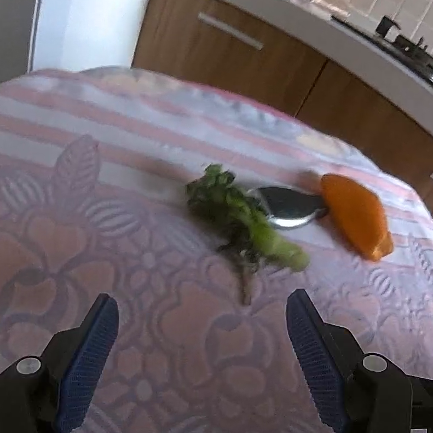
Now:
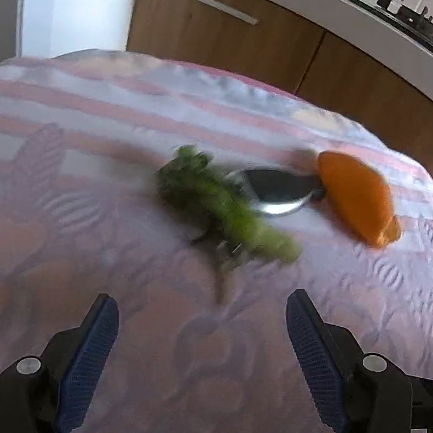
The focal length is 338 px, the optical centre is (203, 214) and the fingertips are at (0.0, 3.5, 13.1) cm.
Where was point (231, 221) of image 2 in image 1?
[253, 232]
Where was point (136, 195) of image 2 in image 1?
[167, 205]
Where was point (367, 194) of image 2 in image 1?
[363, 212]
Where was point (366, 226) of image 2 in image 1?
[363, 241]
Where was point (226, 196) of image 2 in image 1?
[248, 210]
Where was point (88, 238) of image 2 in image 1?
[128, 242]
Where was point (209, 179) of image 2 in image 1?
[235, 195]
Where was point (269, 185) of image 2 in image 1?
[281, 202]
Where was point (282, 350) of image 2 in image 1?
[289, 347]
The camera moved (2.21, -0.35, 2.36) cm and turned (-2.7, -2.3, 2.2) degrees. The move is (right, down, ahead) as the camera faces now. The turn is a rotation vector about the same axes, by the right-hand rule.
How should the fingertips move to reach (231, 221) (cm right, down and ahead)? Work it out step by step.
In image 1: (253, 232)
Lens distortion: small
With the camera's turn undone = (253, 232) rotated by (2.7, 2.3, -2.2) degrees = (267, 214)
Parallax in x = 267 - 231 = 36 px
Pixels from centre = 267 - 203 = 64 px
Depth = (focal length * move right - pixels from centre * move ahead) / parallax = (338 * 2.21 - 64 * 2.36) / 36 = (746.98 - 151.04) / 36 = 595.94 / 36 = 16.6 cm
Right of the camera = (x - centre x) * depth / focal length = (231 - 203) * 16.6 / 338 = 1.4 cm
Down from the camera = (y - centre y) * depth / focal length = (221 - 214) * 16.6 / 338 = 0.3 cm
Offset = (right, down, depth) - fingertips = (1.4, 0.3, 16.6) - (0.0, 3.5, 13.1) = (1.4, -3.2, 3.5) cm
Would the fingertips close on that exact spot? no
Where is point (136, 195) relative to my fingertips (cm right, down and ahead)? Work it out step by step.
In image 1: (167, 205)
Lens distortion: small
With the camera's turn undone = (167, 205) rotated by (2.7, 2.3, -2.2) degrees = (180, 190)
Parallax in x = 180 - 136 = 44 px
Pixels from centre = 180 - 203 = -23 px
Depth = (focal length * move right - pixels from centre * move ahead) / parallax = (338 * 2.21 - (-23) * 2.36) / 44 = (746.98 - (-54.28)) / 44 = 801.26 / 44 = 18.2 cm
Right of the camera = (x - centre x) * depth / focal length = (136 - 203) * 18.2 / 338 = -3.6 cm
Down from the camera = (y - centre y) * depth / focal length = (195 - 214) * 18.2 / 338 = -1.0 cm
Offset = (right, down, depth) - fingertips = (-3.6, -1.0, 18.2) - (0.0, 3.5, 13.1) = (-3.6, -4.5, 5.1) cm
Would the fingertips close on that exact spot? no
